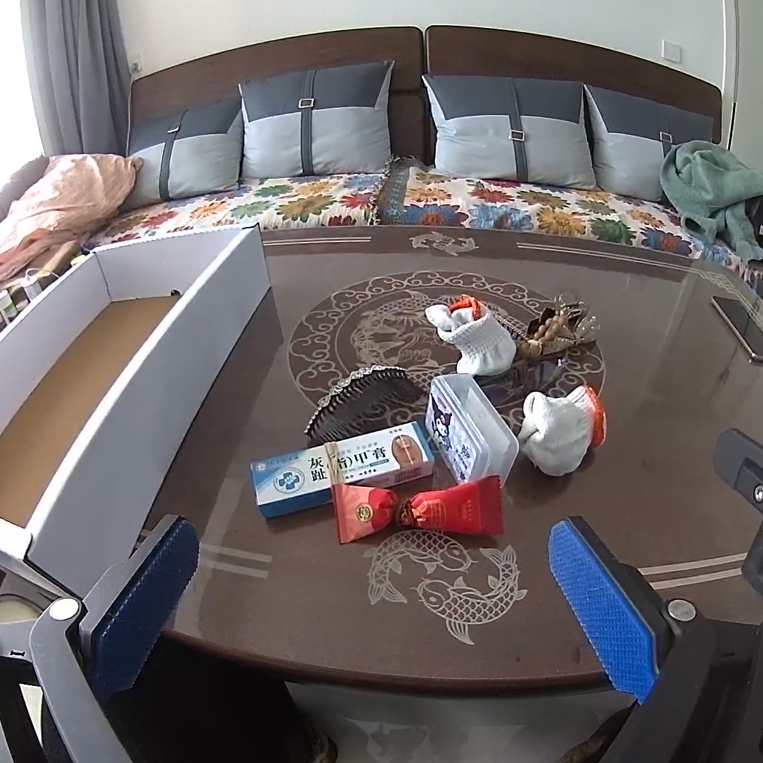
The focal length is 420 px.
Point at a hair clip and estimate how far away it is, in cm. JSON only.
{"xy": [559, 328], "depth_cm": 42.2}
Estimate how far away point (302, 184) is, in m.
1.26
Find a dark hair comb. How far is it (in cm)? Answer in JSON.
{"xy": [361, 397], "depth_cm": 39.4}
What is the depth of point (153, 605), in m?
0.08
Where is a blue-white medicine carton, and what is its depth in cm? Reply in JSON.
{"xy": [348, 474], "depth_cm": 31.7}
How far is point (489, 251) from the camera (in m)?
0.65
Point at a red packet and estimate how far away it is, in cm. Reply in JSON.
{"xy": [416, 509], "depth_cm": 29.3}
